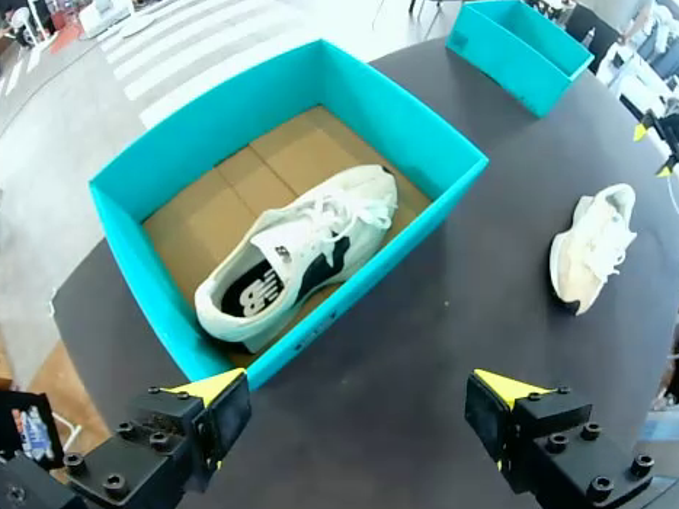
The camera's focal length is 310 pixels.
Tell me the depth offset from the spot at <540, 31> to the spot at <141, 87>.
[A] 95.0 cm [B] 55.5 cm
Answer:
A
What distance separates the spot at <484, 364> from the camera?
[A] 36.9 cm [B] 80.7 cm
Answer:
A
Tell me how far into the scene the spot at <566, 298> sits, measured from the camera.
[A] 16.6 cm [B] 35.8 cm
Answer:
B
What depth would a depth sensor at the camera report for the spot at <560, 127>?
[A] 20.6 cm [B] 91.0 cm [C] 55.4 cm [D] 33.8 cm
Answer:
C
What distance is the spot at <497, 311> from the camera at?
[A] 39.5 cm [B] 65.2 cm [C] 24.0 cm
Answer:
A
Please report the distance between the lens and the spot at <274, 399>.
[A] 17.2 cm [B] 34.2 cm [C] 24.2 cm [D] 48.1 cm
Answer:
B
